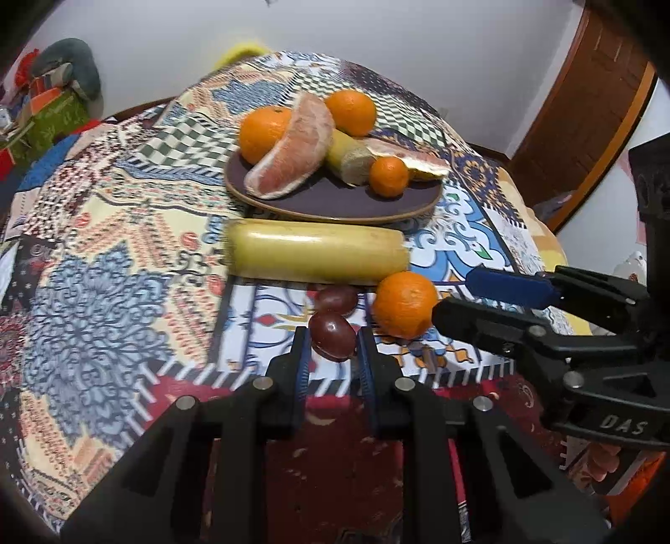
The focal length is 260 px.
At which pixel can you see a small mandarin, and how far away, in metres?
(389, 175), 0.183 metres

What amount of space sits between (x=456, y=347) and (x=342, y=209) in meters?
0.122

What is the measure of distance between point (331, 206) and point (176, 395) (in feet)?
0.517

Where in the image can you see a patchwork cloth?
(104,234)

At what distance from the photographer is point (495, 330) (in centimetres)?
8.4

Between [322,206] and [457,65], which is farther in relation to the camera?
[457,65]

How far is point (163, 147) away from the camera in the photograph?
7.75 inches

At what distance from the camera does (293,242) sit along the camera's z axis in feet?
0.438

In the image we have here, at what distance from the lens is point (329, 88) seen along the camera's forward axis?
1.244ft

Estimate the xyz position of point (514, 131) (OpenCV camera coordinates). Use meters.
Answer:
(1.522, -1.180, 1.556)

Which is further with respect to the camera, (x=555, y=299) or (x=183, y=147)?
(x=183, y=147)

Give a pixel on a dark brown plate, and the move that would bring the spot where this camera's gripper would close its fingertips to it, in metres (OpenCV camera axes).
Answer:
[336, 204], offset (0.000, -0.083, 0.058)

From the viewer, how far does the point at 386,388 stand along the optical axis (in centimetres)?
7.8

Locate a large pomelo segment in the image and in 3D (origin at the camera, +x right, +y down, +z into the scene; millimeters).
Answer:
(293,155), at (-30, -83, 172)

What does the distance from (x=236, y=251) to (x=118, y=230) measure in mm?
109

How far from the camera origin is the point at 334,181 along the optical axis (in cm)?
21.2

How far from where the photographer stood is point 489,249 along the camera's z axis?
0.193m

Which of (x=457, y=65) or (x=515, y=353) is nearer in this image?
(x=515, y=353)

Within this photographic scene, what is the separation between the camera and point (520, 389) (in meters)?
0.119

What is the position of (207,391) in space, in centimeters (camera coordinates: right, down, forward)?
(-6.2, 5.8, 10.2)

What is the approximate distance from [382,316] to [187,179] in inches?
7.37

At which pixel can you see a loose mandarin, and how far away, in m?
[403, 304], 0.124 m
